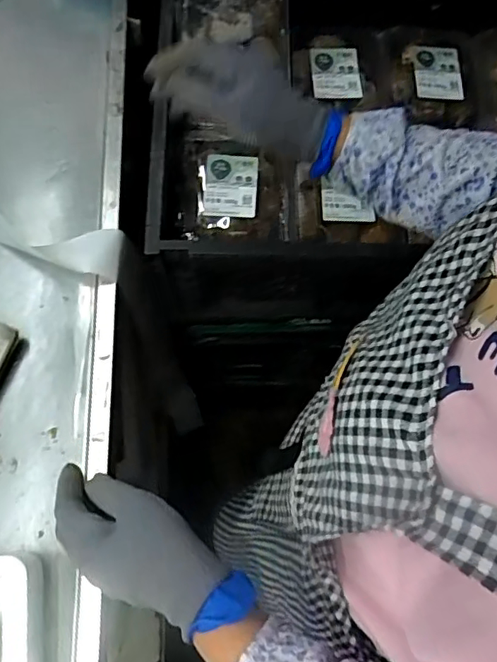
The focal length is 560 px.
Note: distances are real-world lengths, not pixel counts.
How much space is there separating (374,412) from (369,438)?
14 mm

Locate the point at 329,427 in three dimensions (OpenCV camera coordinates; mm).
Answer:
(46, 55, 322)

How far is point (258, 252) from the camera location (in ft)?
1.878

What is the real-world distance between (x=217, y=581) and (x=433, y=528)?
19.9 cm

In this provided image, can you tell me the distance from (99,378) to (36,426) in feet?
0.284

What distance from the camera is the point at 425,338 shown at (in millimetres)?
287

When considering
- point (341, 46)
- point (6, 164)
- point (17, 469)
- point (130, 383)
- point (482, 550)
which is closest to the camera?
point (482, 550)

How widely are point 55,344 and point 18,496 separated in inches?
6.32

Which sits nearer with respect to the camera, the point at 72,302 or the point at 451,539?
the point at 451,539

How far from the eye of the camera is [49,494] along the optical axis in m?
0.571

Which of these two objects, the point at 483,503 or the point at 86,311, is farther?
the point at 86,311

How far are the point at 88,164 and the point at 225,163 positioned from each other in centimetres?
17.3

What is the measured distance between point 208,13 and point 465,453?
63.2 cm

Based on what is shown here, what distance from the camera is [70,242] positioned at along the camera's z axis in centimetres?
63.9

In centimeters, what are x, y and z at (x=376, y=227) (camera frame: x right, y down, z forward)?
(14.8, -12.0, 64.3)

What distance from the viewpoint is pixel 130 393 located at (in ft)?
3.617

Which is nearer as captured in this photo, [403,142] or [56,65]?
[403,142]

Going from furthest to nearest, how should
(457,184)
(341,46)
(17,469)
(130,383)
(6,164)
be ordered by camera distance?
(130,383) > (341,46) > (6,164) > (17,469) > (457,184)

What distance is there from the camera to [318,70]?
0.723 metres

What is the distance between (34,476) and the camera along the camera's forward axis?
1.896 feet

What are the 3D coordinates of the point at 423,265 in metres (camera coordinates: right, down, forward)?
(0.112, -0.042, 0.355)

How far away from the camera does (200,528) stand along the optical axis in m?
1.509

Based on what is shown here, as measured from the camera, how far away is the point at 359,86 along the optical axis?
71.9 cm
